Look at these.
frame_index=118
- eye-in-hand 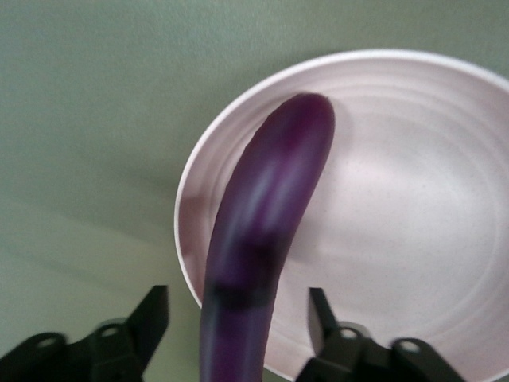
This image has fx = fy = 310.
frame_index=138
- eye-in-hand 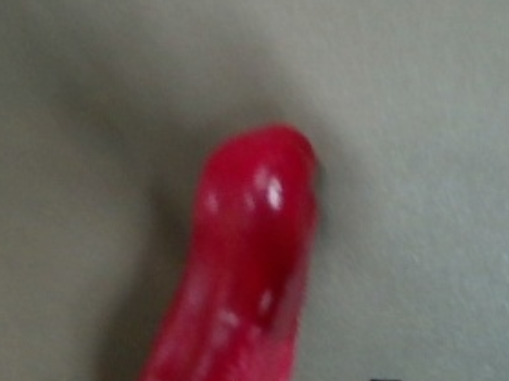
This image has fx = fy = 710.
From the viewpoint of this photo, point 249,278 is 15.5 cm away.
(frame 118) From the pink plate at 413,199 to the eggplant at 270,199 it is 8.4 cm.
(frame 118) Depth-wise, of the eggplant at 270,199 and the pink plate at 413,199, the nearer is the eggplant.
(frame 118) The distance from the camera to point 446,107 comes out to 13.5 cm.
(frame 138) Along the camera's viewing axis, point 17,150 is 17.2 cm out.
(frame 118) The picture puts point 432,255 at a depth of 16.9 cm.
